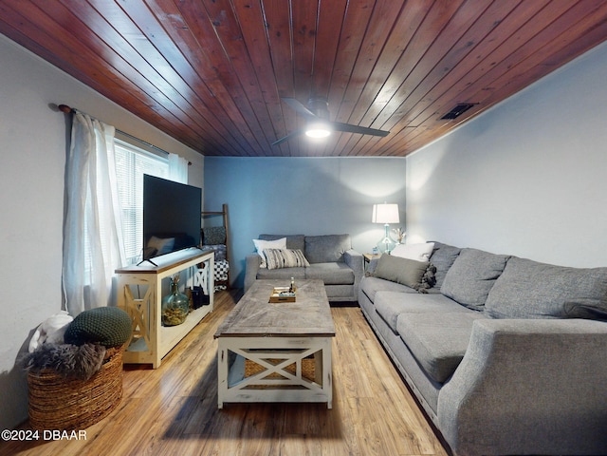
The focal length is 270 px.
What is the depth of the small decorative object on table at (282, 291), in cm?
233.8
